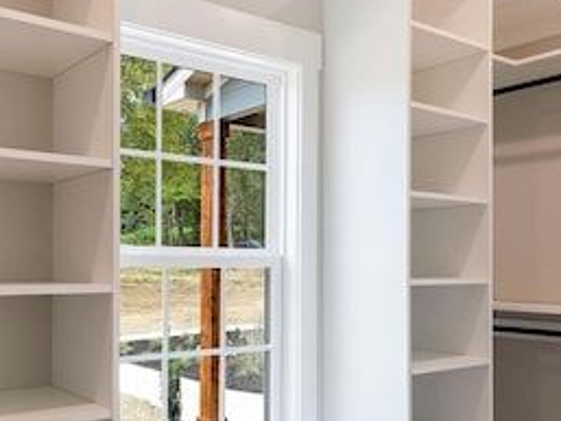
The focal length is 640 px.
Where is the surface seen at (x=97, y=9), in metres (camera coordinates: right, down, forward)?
(-0.48, -0.52, 1.66)

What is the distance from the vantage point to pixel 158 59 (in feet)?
7.54

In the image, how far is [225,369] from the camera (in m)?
2.44

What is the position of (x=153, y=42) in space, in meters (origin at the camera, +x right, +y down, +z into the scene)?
(-0.45, -0.58, 2.23)

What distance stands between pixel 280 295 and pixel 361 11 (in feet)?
3.71

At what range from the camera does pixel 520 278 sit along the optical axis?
11.0ft

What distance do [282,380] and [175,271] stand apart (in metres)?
0.65

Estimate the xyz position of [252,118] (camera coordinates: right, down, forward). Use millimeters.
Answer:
(-129, -358, 2608)

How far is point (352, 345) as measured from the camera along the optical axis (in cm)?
251

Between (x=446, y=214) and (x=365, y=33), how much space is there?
0.81 metres

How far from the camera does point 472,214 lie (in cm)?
272

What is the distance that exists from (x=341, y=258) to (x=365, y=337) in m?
0.32

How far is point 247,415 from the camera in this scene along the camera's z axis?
8.18 feet

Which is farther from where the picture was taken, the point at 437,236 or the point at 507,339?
the point at 507,339

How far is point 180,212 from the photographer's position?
2341mm

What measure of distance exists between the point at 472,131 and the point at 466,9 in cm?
51

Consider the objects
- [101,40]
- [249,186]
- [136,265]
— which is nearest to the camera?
[101,40]

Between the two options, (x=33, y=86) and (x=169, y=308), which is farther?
(x=169, y=308)

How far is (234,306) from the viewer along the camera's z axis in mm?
2481

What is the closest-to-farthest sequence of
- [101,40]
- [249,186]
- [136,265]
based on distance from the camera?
1. [101,40]
2. [136,265]
3. [249,186]

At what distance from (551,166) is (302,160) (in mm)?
1340

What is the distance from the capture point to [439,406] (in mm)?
2764
